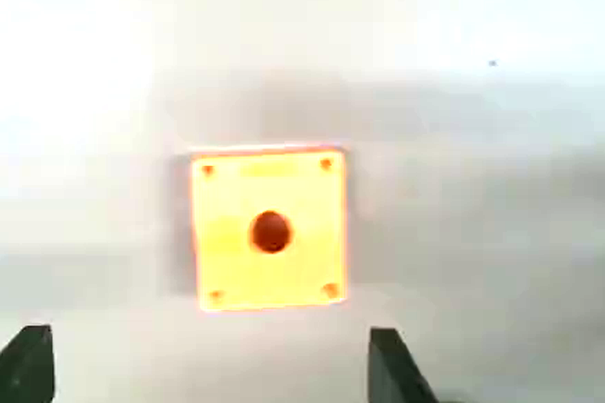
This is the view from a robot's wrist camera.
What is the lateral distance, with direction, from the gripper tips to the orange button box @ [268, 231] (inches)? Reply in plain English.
Taken left-right from the claw, the orange button box @ [268, 231] is located 0.8 inches right.
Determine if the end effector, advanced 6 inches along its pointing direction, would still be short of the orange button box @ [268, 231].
no
